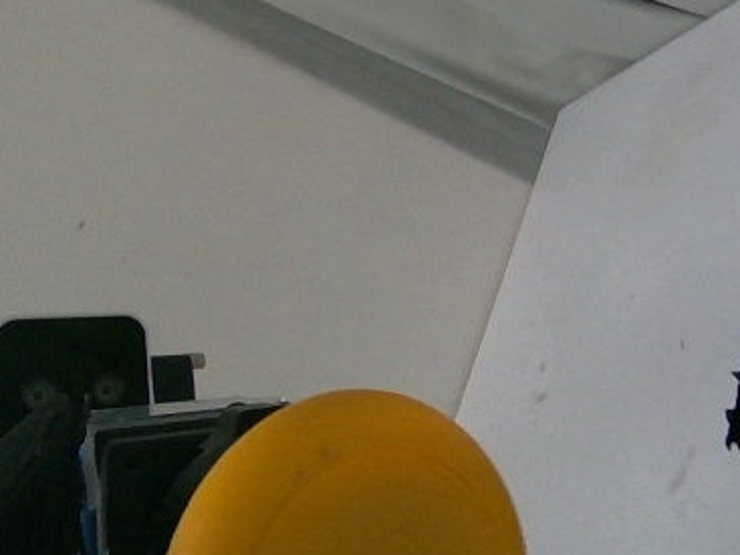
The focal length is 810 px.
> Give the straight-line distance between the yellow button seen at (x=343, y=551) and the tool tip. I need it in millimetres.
~32 millimetres
